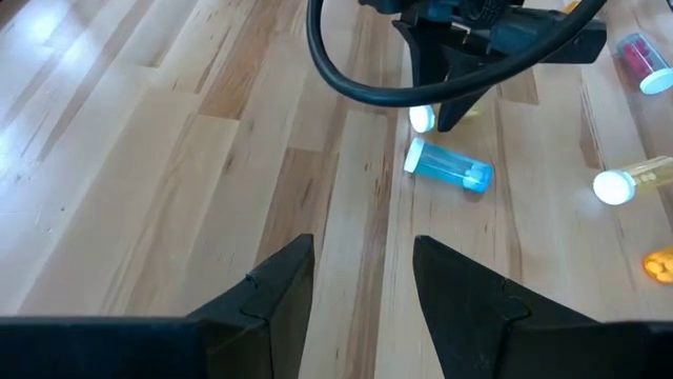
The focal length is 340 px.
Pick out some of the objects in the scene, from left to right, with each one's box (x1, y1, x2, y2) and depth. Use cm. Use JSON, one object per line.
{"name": "blue plastic bottle", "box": [404, 138, 493, 193], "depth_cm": 25.7}
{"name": "yellow bottle with white cap", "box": [409, 103, 480, 134], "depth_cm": 28.0}
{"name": "clear bottle with yellow contents", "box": [593, 156, 673, 205], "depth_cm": 26.0}

